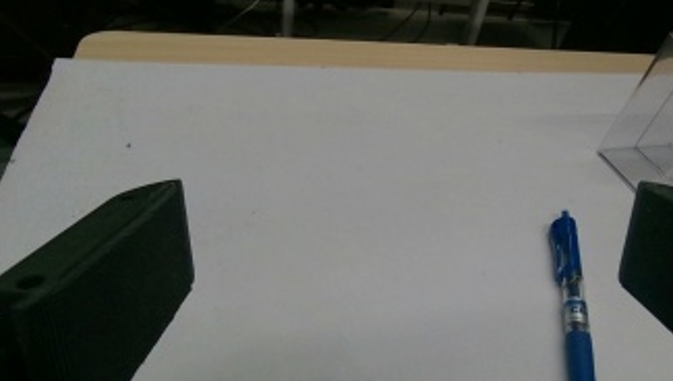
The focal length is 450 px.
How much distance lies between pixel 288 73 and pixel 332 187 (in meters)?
0.14

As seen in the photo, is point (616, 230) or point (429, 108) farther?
point (429, 108)

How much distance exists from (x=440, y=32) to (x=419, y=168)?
1.94 metres

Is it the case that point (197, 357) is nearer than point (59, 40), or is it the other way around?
point (197, 357)

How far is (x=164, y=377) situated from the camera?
0.607 ft

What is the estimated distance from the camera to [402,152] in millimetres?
316

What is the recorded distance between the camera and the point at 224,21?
1.79 meters

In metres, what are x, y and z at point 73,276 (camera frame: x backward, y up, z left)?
(-0.063, -0.012, 0.035)

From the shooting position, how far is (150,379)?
0.18 m

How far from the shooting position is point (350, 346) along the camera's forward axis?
0.665 ft

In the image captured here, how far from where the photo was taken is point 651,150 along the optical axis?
0.994 feet

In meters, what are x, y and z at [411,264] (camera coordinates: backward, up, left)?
(-0.242, -0.040, -0.041)

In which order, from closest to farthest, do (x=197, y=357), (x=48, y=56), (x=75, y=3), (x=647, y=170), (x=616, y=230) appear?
(x=197, y=357), (x=616, y=230), (x=647, y=170), (x=48, y=56), (x=75, y=3)

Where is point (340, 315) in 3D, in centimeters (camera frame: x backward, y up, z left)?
(-21.4, -6.0, -0.2)

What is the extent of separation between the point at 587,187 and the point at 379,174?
0.15 metres

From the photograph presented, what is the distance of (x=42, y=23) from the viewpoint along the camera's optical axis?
1.25 metres

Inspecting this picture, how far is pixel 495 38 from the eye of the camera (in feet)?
6.76

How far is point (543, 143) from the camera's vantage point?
349 millimetres

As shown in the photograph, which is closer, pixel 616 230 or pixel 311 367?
pixel 311 367

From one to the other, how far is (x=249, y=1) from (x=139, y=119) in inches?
69.23

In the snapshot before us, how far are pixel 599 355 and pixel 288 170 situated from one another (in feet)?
0.66

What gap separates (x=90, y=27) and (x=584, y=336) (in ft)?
5.49

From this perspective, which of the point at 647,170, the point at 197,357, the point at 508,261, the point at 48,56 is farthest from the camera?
the point at 48,56
